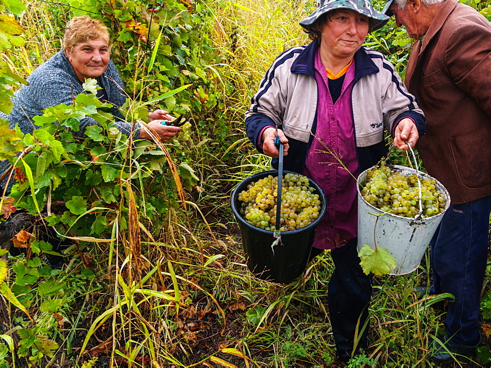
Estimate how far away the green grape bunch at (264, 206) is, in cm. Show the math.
Edges: (238, 199), (320, 200)
Physical size: about 35.6 cm
Size in pixels = sqrt((320 - 238)^2 + (200 - 199)^2) = 82 px
Focal length: about 370 px
Distance from the camera = focal length * physical size / size in pixels = 370 * 35.6 / 82 = 160.6 cm
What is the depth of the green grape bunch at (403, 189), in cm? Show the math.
Edges: (360, 181), (445, 208)
Physical size: about 36.7 cm
Size in pixels = sqrt((445 - 360)^2 + (208 - 181)^2) = 89 px
Distance from the camera = focal length * physical size / size in pixels = 370 * 36.7 / 89 = 152.6 cm
